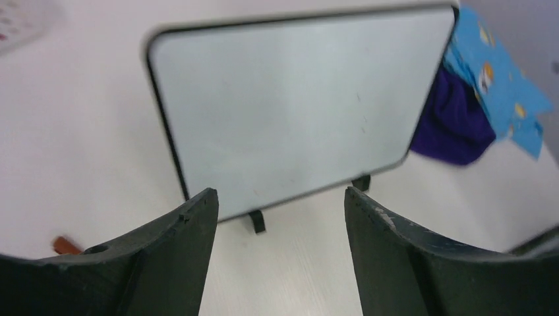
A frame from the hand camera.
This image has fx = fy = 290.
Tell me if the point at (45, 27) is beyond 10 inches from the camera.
yes
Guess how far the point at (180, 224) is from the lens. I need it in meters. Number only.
0.096
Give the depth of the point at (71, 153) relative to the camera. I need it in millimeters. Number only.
325
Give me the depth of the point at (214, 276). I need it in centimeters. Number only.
32.3
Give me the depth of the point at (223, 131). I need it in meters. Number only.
0.250
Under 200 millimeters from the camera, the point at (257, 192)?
no
